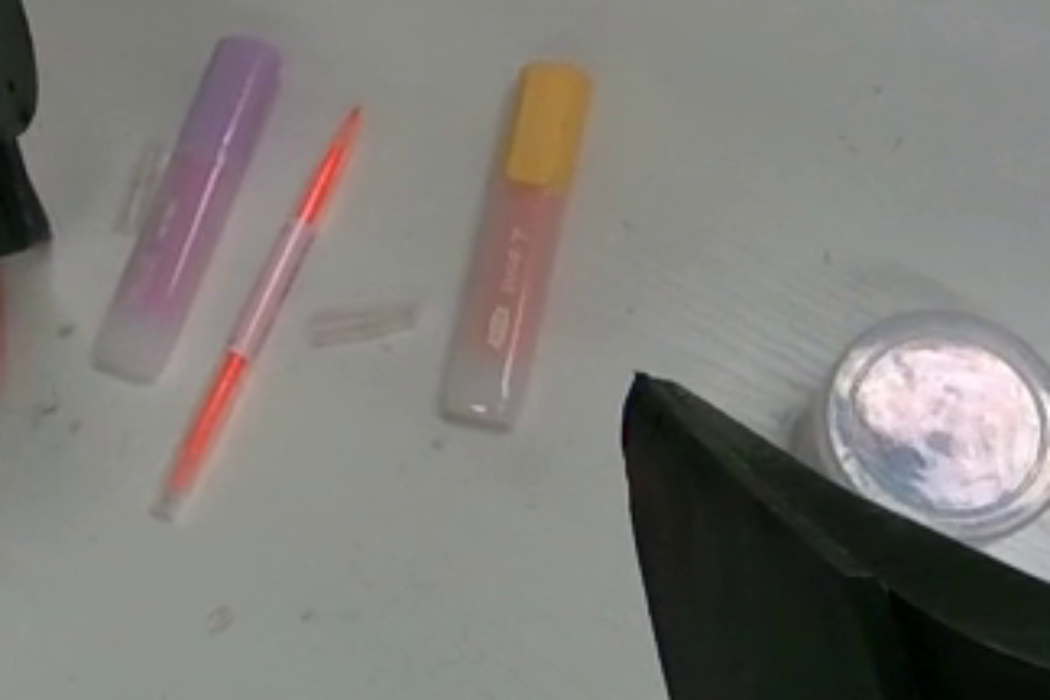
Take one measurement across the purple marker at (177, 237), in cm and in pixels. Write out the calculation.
Actual size: about 11.9 cm
Edge pixels: (122, 374), (257, 41)
Size in the image = sqrt((257 - 122)^2 + (374 - 41)^2) = 359 px
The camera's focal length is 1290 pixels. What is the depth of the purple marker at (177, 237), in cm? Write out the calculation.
Distance = focal length * actual size / size in the image = 1290 * 11.9 / 359 = 42.8 cm
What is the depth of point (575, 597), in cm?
36.2
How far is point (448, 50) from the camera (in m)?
0.43
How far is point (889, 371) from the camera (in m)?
0.32
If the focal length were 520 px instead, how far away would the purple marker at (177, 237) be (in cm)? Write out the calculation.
Distance = focal length * actual size / size in the image = 520 * 11.9 / 359 = 17.2 cm
